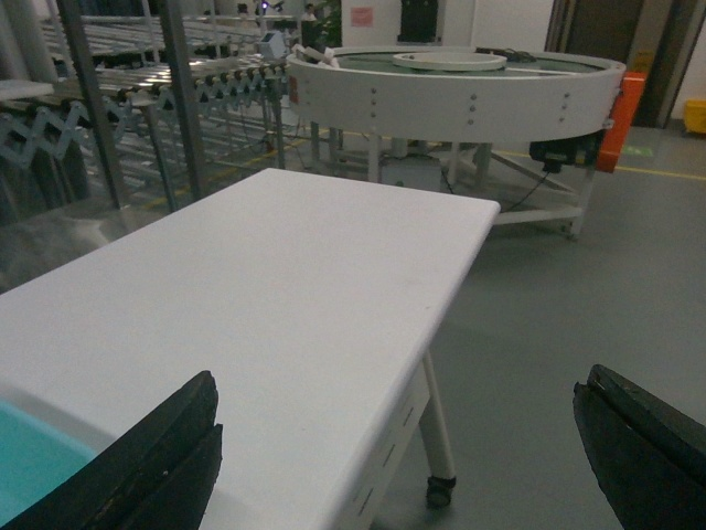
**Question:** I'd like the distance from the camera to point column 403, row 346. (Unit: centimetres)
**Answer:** About 45.5 cm

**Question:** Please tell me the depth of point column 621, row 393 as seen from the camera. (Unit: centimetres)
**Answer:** About 8.8 cm

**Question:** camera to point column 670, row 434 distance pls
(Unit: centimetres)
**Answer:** About 7.6 cm

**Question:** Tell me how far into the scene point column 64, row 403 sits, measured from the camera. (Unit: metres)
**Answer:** About 0.384 m

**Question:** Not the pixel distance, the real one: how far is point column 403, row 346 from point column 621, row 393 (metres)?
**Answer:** About 0.370 m

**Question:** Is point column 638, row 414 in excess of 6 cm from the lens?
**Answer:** Yes

